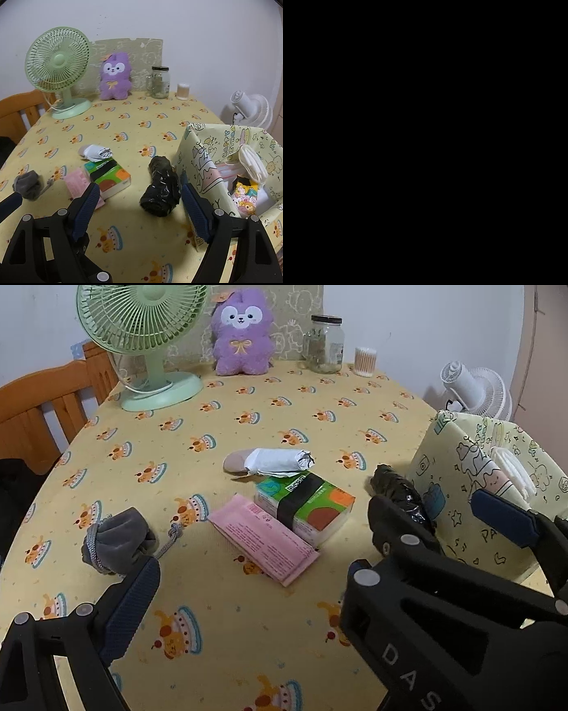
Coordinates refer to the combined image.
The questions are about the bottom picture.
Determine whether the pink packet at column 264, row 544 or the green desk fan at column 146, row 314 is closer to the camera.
pink packet
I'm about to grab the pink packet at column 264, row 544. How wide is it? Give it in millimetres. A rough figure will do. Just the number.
39
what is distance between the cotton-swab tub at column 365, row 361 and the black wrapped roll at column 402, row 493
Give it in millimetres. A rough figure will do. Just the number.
473
